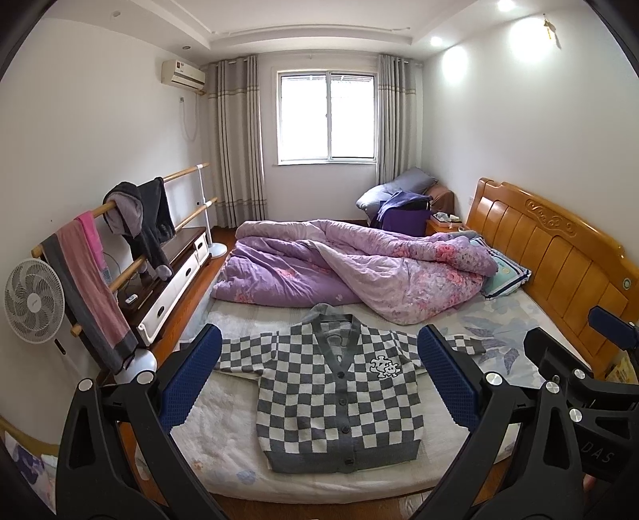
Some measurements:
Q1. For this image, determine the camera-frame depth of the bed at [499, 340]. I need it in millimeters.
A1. The camera is 891 millimeters from the bed at [499, 340].

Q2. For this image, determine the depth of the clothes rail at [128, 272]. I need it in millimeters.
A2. The camera is 1230 millimeters from the clothes rail at [128, 272].

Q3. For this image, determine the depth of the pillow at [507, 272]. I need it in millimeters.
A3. The camera is 1203 millimeters from the pillow at [507, 272].

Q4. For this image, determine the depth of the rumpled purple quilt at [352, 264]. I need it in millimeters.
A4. The camera is 1257 millimeters from the rumpled purple quilt at [352, 264].

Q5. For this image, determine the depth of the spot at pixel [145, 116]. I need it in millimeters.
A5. The camera is 1597 millimeters from the spot at pixel [145, 116].

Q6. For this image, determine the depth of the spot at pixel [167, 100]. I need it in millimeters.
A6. The camera is 1879 millimeters from the spot at pixel [167, 100].

